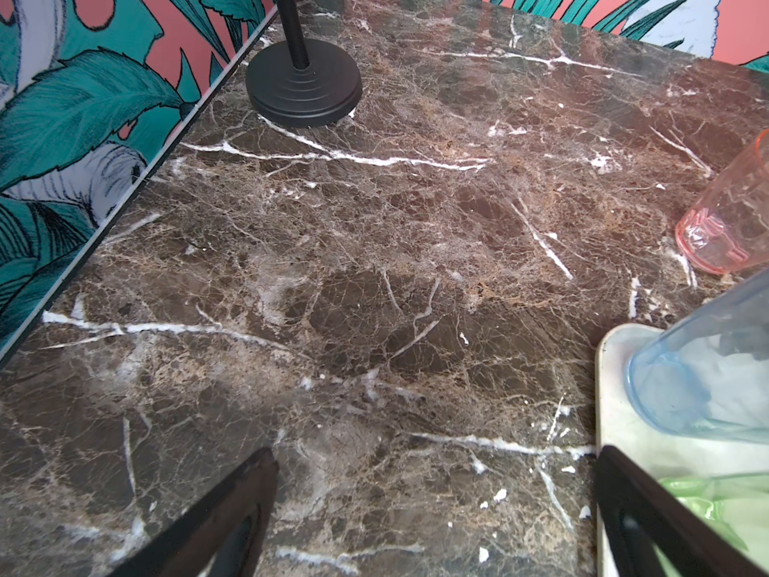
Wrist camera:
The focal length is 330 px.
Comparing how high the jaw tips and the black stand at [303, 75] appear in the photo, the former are lower.
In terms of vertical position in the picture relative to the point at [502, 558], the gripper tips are further up.
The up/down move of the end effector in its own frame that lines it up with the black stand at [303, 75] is 11.1 centimetres up.
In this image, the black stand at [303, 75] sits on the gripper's left.
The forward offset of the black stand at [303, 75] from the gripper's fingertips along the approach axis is 31.2 centimetres.
